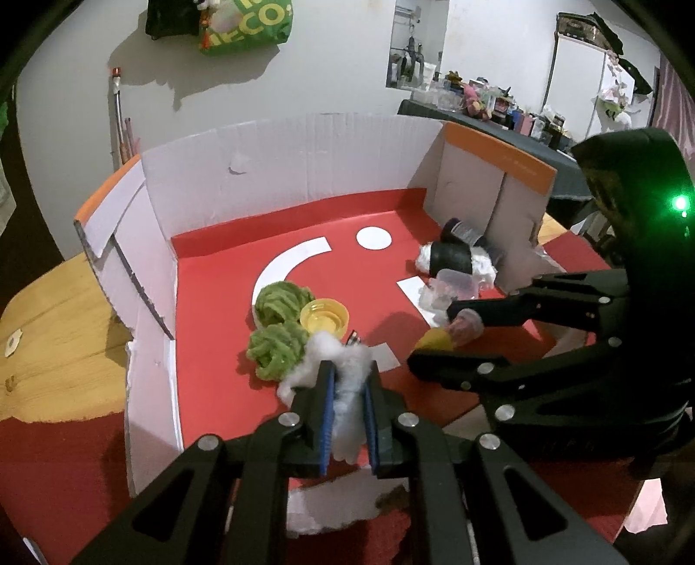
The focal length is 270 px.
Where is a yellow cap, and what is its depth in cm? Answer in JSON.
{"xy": [325, 318], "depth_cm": 16.7}
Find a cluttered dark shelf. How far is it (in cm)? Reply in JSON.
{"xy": [499, 117], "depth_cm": 90.1}
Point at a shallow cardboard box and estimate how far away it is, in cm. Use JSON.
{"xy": [278, 160], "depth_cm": 19.1}
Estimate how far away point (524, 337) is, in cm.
17.0
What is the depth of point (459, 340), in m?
0.150
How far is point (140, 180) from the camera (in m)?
0.132
